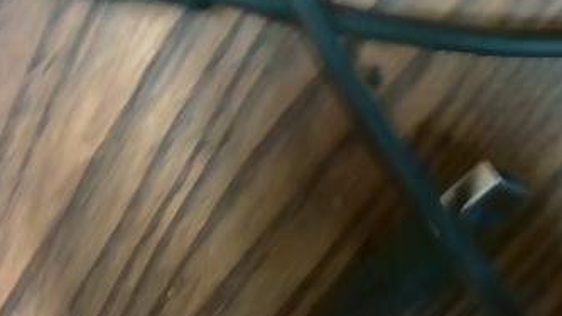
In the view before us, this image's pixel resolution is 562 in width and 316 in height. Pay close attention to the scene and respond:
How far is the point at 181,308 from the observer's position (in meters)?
0.105

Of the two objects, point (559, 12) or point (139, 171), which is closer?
point (559, 12)

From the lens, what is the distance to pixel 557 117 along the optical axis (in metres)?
0.079

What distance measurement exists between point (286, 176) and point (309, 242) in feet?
0.040

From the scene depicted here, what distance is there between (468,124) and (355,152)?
1.9cm

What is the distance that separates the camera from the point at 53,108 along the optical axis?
0.100m

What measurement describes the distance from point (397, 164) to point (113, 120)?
4.8cm

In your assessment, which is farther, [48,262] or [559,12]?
[48,262]

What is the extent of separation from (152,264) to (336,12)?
0.182 feet

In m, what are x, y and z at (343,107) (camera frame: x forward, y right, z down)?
(0.087, 0.010, -0.008)

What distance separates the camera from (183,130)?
9.5 centimetres

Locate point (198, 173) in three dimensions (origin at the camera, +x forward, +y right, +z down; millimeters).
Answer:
(97, -13, 3)

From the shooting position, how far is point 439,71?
8.2 cm

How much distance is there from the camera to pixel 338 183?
0.091 m

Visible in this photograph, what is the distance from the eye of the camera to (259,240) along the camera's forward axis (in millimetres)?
97

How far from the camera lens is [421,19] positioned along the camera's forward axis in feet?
0.264

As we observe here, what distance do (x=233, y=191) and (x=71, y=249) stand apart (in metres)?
0.034

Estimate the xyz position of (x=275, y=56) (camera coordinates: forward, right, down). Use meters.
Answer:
(0.088, 0.000, -0.016)

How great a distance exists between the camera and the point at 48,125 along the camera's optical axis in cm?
10.1
